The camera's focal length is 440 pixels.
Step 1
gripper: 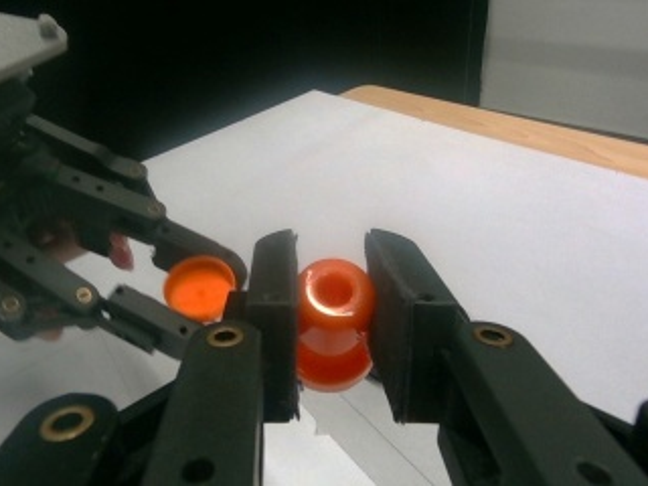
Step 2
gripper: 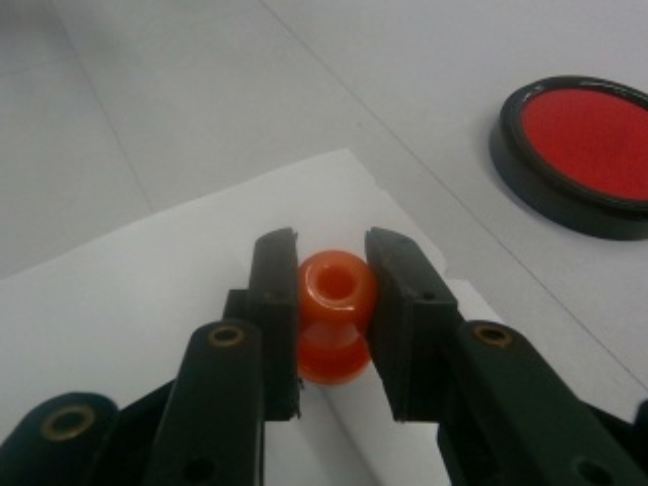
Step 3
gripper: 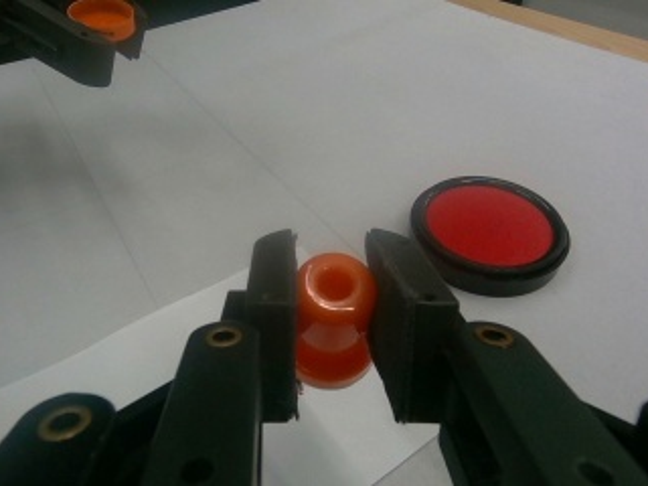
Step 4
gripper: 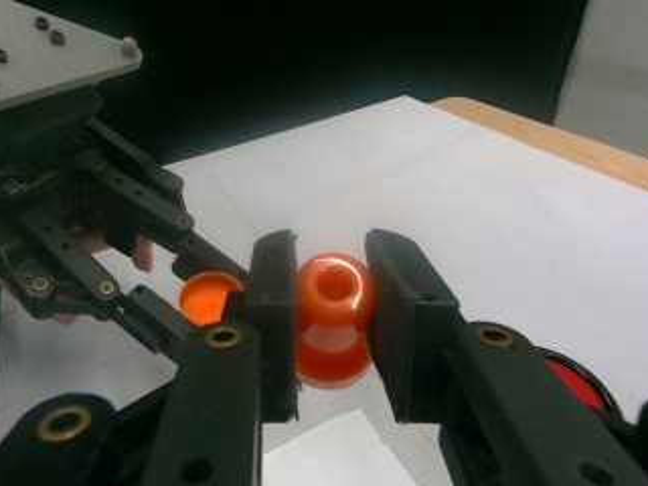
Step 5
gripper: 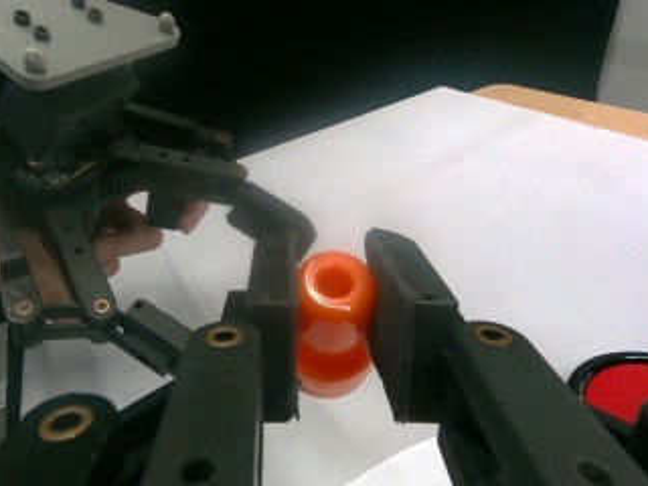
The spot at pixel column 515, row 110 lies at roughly 46.9 cm from the camera.
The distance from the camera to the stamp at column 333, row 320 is 9.0 cm.
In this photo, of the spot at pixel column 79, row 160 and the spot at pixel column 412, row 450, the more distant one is the spot at pixel column 412, row 450.
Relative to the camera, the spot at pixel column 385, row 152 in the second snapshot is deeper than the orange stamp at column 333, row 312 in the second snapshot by 8.2 cm.
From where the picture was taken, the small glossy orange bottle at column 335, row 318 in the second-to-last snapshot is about 9.2 cm away.
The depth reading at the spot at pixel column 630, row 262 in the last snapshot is 26.8 cm.
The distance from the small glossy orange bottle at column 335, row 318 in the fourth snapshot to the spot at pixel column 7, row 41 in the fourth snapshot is 13.4 cm.
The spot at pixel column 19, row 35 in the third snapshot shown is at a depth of 16.6 cm.
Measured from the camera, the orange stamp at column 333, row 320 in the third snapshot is 8.3 cm away.
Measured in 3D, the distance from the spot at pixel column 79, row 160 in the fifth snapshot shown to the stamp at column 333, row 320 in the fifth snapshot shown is 13.0 cm.
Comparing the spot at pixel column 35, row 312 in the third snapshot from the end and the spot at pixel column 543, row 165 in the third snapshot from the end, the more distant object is the spot at pixel column 543, row 165 in the third snapshot from the end.
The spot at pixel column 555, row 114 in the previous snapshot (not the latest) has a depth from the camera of 169.2 cm.
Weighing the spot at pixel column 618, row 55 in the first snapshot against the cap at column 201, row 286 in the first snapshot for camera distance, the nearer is the cap at column 201, row 286 in the first snapshot.
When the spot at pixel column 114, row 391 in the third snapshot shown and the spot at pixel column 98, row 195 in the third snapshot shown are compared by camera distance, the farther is the spot at pixel column 98, row 195 in the third snapshot shown.
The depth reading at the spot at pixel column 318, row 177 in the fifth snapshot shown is 40.9 cm.
